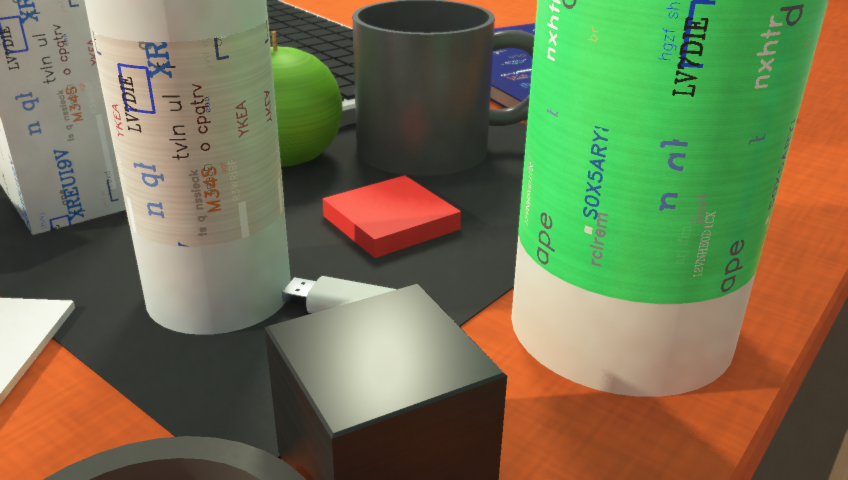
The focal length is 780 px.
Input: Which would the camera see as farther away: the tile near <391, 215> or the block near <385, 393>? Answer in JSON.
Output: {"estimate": "tile"}
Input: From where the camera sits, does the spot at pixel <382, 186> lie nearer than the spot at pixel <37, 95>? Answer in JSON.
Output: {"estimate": false}
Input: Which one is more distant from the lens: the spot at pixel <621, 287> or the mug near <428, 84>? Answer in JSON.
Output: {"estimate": "mug near <428, 84>"}
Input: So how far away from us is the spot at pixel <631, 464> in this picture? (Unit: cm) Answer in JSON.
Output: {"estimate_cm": 24.8}
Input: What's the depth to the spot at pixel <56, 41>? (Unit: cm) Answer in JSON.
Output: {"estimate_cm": 34.0}
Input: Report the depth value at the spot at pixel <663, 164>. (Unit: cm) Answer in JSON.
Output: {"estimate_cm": 23.3}
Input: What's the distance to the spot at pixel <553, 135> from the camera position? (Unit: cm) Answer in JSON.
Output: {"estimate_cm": 25.2}
